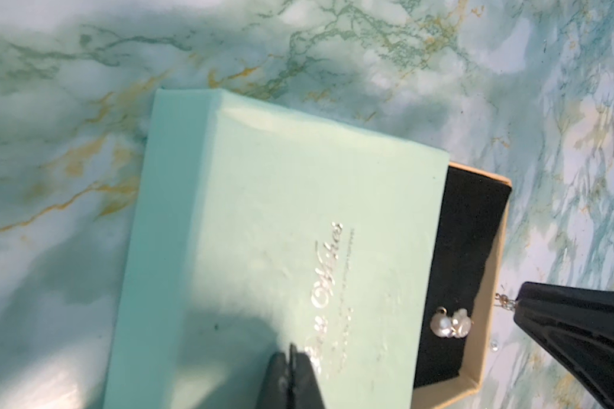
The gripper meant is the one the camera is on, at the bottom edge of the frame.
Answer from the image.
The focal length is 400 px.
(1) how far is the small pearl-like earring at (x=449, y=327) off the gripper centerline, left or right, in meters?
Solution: right: 0.070m
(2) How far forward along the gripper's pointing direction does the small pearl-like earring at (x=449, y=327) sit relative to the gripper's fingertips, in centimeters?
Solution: around 5.0cm
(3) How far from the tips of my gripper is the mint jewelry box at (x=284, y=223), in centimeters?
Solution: around 3.5cm
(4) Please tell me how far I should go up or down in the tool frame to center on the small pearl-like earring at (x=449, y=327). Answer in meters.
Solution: down: 0.041m
